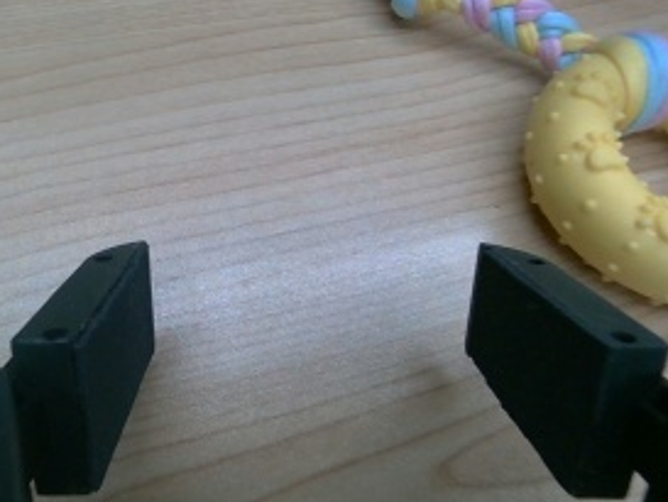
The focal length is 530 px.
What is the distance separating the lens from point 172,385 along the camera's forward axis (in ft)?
0.345

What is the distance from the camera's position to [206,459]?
10.0 cm

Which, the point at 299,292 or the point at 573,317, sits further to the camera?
the point at 299,292

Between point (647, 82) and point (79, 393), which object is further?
point (647, 82)

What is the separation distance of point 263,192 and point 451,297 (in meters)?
0.051

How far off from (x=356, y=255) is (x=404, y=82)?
0.194ft

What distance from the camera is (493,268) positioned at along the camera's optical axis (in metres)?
0.092

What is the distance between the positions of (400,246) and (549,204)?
0.034m

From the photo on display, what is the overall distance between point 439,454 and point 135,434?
2.36 inches

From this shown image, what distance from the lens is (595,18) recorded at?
7.13 inches

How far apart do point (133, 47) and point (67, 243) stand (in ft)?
0.214

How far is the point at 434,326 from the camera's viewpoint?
0.397 feet

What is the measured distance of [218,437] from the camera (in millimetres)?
102

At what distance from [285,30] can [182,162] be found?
57 mm

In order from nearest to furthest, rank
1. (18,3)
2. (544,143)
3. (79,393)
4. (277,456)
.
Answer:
(79,393)
(277,456)
(544,143)
(18,3)

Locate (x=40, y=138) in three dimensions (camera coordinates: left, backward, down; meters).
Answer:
(0.075, -0.127, -0.029)

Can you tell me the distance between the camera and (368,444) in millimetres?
107

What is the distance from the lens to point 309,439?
0.345 feet

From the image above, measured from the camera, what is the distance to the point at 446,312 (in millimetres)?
123

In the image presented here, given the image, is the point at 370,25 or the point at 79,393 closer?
the point at 79,393

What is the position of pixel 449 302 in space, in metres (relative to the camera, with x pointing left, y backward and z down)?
(-0.025, -0.125, 0.012)

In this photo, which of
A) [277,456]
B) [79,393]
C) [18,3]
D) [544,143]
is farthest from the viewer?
[18,3]

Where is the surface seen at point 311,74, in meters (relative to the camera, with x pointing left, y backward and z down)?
(0.007, -0.151, -0.050)
